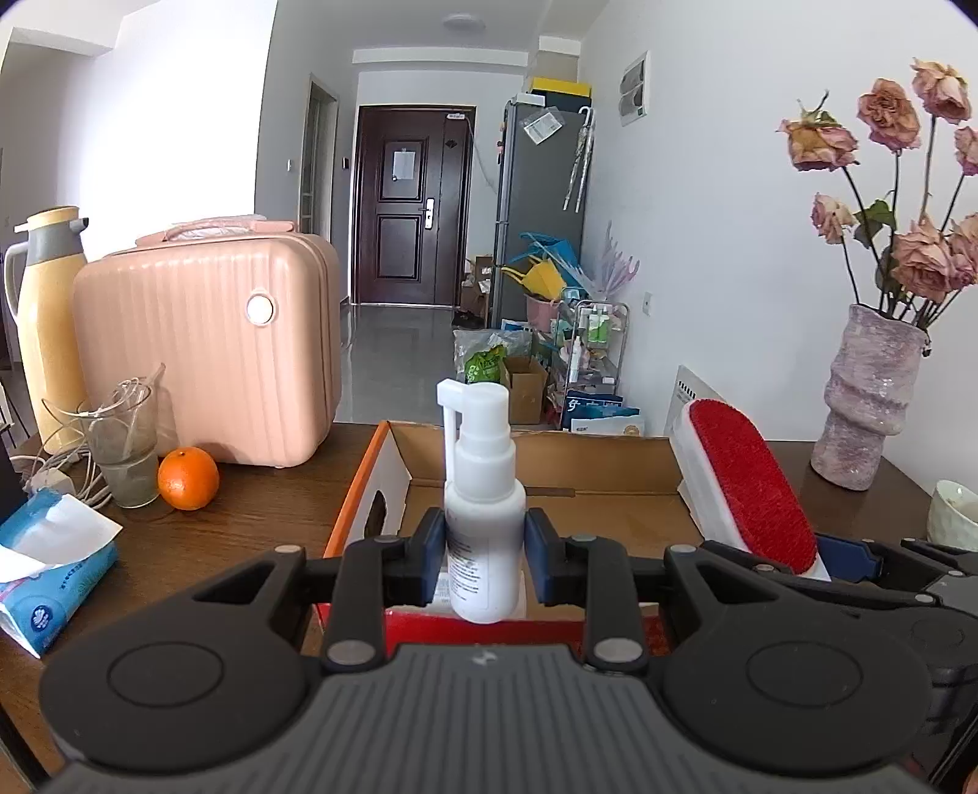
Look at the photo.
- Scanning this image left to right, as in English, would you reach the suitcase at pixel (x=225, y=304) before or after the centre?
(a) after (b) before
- b
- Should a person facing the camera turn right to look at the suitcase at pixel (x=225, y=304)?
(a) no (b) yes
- b
